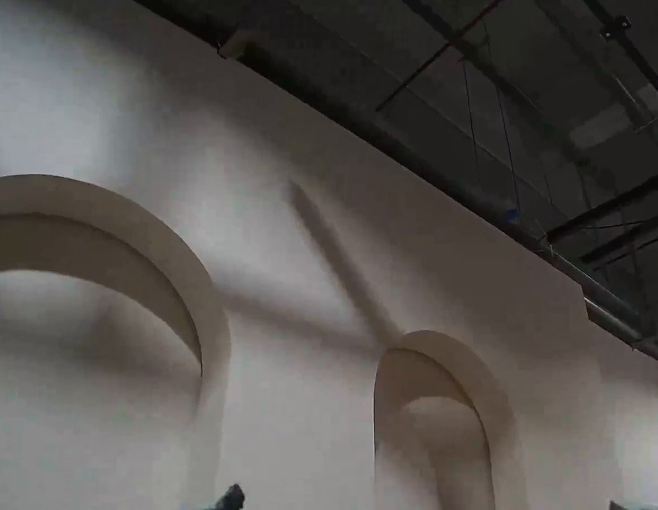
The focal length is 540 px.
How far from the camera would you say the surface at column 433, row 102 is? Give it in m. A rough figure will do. Approx. 3.83 metres.
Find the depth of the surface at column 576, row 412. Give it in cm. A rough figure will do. Approx. 248 centimetres.
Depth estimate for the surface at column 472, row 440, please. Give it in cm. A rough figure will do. Approx. 220 centimetres.
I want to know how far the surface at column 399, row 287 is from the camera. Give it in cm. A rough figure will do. Approx. 211 centimetres.
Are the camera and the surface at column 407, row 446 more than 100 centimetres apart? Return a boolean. True
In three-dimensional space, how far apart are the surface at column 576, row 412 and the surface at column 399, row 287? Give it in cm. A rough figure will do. Approx. 122 centimetres.
